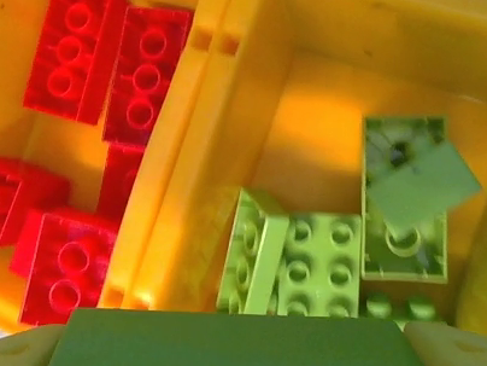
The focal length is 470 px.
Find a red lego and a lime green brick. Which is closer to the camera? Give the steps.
Red lego: pixel (75, 58), depth ~ 22.1 cm
Lime green brick: pixel (259, 226), depth ~ 18.2 cm
Depths: 18.2 < 22.1
Answer: lime green brick
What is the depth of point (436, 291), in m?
0.195
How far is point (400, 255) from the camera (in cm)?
17.8
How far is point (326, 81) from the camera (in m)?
0.214
